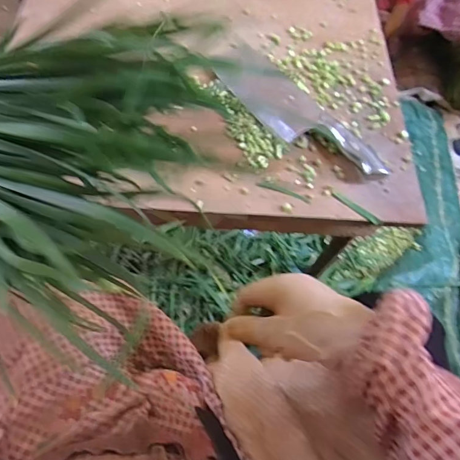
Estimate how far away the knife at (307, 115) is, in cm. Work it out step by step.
Edge pixels: (232, 48), (382, 177)
True size across the line of sight ≈ 27.2 cm
Apparent size = √((382 - 232)² + (177 - 48)²) = 198 px
Focal length ≈ 390 px
Depth = focal length × true size / apparent size = 390 × 27.2 / 198 = 53.6 cm
